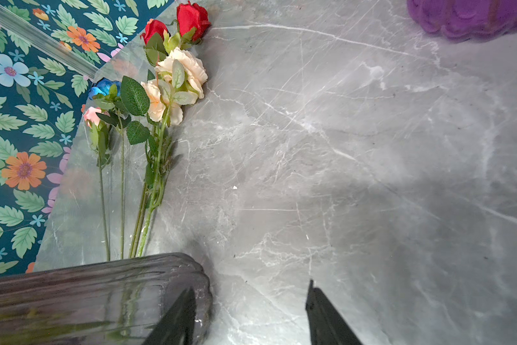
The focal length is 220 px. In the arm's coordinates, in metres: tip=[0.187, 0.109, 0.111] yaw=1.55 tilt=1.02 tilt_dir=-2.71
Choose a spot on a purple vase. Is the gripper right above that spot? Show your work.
Purple vase: at (461, 12)
Where the gripper would land: (322, 287)
Offset right in the image ~ 0.131 m
Offset up in the image ~ 0.170 m
Image right, in the arm's axes = (cos(yaw), sin(yaw)) = (cos(1.55), sin(1.55)) = (0.021, 1.000)
Image up, in the arm's axes = (-sin(yaw), cos(yaw)) = (-1.000, 0.021)
Move = offset right * image right + offset up * image up = 0.131 * (0.021, 1.000) + 0.170 * (-1.000, 0.021) = (-0.167, 0.135) m
New position = tip + move = (0.187, 0.109) + (-0.167, 0.135) = (0.020, 0.244) m
Distance to move = sqrt((-0.167)**2 + 0.135**2) = 0.215 m
Lined up (within 0.02 m)? 0.215 >= 0.02, so no
